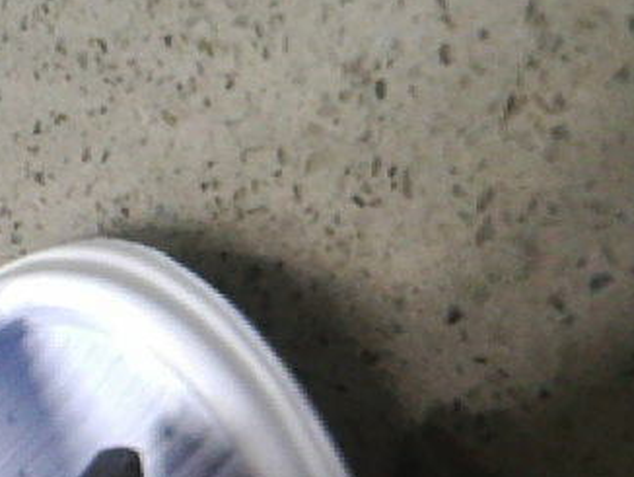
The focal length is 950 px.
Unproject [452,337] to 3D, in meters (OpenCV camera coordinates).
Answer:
(0.018, 0.013, 0.127)

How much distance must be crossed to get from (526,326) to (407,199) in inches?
0.95

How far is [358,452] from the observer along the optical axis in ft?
0.44

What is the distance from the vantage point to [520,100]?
12.5cm

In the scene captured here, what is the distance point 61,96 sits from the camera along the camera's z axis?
17.3 cm

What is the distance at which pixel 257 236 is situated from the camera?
0.15m

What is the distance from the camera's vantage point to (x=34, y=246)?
17.3 centimetres

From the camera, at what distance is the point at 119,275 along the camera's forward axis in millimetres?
124

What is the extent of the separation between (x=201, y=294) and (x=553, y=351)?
44 mm

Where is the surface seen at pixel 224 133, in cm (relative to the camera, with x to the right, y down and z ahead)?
(-1.5, -1.7, 15.1)

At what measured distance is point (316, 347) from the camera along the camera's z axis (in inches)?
5.43

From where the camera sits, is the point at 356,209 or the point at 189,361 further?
the point at 356,209

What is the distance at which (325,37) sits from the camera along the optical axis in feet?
0.47

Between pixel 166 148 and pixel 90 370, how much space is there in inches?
1.67

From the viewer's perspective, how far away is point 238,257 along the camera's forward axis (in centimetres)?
14.7

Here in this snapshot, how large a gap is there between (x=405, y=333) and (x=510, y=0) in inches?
1.82

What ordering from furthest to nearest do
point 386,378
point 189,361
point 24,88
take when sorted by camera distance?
point 24,88 > point 386,378 > point 189,361

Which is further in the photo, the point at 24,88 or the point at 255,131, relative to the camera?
the point at 24,88

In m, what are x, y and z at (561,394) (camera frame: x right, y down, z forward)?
(0.030, 0.019, 0.119)

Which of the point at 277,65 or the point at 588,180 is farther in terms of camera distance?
the point at 277,65

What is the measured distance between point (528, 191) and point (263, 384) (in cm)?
4.3

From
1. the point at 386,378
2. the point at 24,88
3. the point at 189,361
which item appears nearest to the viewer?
the point at 189,361

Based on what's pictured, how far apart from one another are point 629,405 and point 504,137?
1.45 inches
